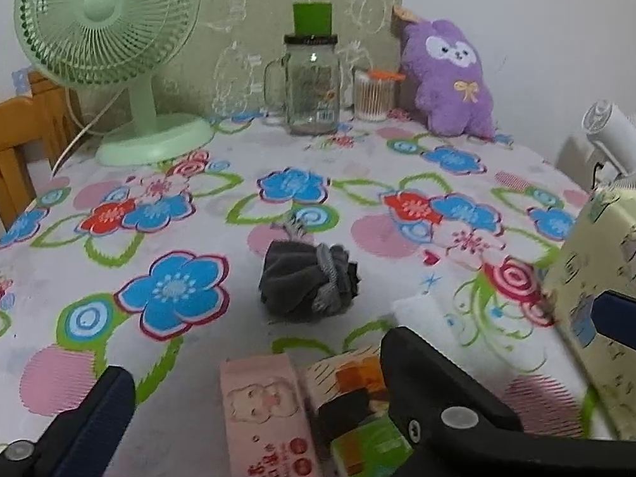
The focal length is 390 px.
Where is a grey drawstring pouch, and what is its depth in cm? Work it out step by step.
Pixel: (309, 278)
Opposite edges: (260, 276), (357, 288)
Apparent size = sqrt((357 - 260)^2 + (288 - 276)^2) = 98 px
True size ≈ 6.0 cm
Depth = focal length * true size / apparent size = 390 * 6.0 / 98 = 23.9 cm
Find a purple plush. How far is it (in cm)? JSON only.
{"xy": [452, 79], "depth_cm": 49.0}
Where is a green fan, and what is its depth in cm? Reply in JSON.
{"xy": [110, 12], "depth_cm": 31.4}
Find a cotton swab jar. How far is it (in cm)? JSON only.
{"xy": [376, 95], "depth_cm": 54.4}
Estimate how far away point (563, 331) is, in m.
0.211
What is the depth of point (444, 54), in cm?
49.4
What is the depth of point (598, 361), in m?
0.169
